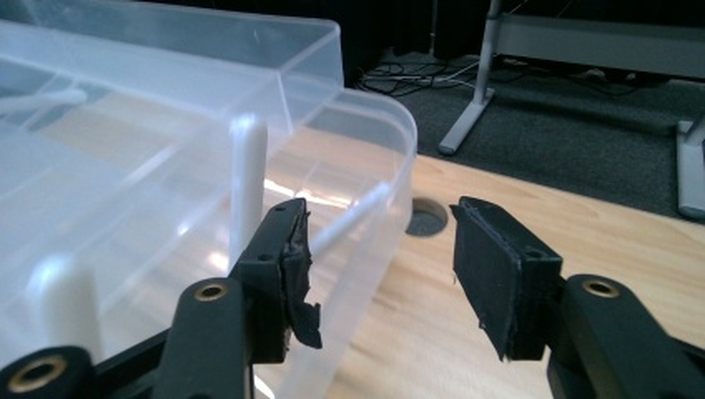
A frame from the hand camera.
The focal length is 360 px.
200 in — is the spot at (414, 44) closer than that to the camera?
Yes
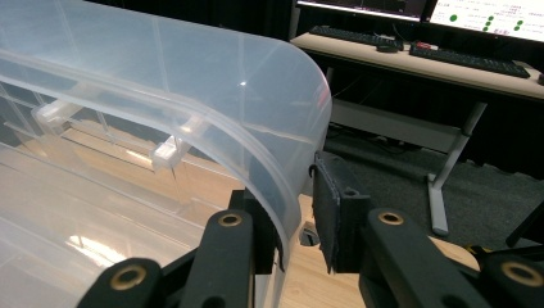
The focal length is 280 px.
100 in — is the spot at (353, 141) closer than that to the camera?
Yes
